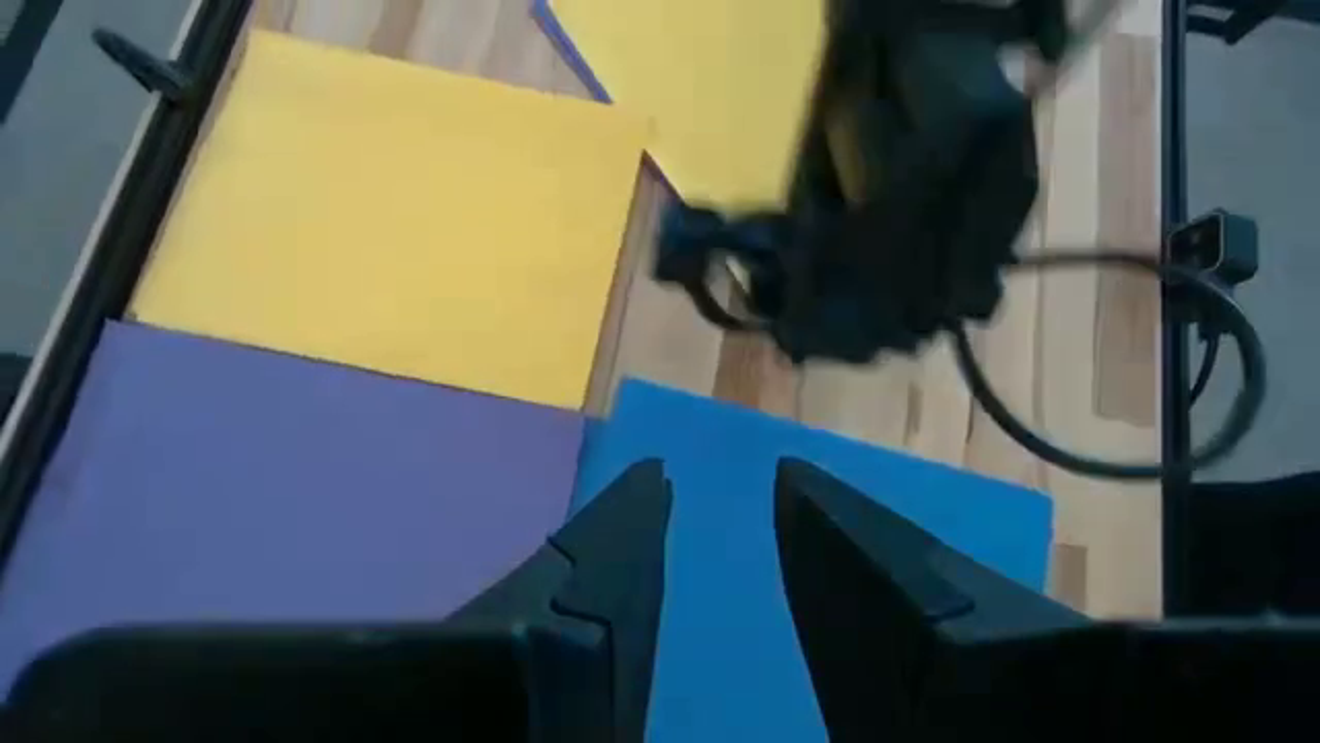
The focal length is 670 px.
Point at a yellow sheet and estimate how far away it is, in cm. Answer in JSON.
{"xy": [392, 238], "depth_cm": 46.9}
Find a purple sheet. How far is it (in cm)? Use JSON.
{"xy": [277, 486], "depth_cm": 42.2}
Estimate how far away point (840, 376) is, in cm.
46.8
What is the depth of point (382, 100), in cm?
49.6
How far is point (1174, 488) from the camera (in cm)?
45.9
